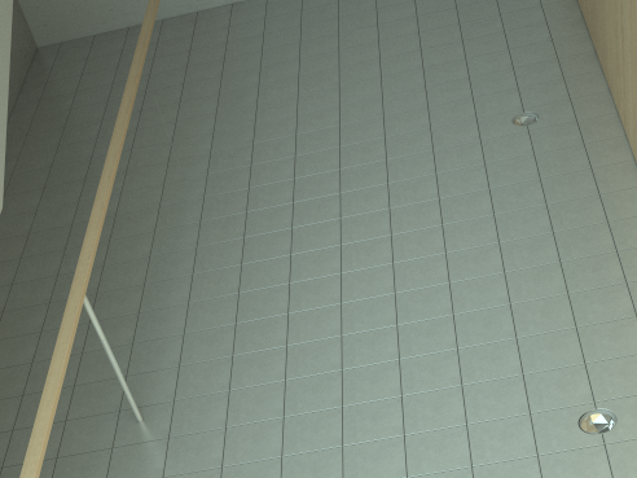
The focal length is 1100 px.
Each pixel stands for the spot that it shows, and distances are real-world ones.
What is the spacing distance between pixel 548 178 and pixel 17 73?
5.32 m

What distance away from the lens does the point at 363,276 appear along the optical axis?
6996 millimetres

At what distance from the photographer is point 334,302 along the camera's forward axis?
22.4ft

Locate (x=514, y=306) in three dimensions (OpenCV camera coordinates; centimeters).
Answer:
(109, 35, 638)

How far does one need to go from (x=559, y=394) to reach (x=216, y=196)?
3426mm

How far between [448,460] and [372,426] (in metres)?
0.52

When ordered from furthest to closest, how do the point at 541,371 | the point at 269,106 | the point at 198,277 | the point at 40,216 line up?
the point at 269,106
the point at 40,216
the point at 198,277
the point at 541,371

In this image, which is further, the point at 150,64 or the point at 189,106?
the point at 150,64

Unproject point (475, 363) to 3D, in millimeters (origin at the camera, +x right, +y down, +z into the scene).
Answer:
(833, 620, 6013)

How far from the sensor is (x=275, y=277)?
7.22 meters

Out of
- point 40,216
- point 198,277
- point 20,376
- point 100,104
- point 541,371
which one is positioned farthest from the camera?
point 100,104

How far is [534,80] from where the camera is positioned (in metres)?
8.63

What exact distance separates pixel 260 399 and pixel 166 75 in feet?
15.3

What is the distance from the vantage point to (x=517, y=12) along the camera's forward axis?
31.8ft

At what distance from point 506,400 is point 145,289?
2.76 m

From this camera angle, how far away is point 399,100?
8875mm

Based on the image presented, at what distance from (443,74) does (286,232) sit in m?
2.13

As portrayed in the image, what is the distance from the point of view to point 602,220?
6899 millimetres

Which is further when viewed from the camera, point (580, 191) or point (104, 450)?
point (580, 191)

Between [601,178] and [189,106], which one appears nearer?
[601,178]

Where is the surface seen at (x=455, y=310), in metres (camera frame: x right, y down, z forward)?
(0.77, 0.38, 6.47)

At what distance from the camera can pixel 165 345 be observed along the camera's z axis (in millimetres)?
6865

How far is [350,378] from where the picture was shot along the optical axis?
20.2ft
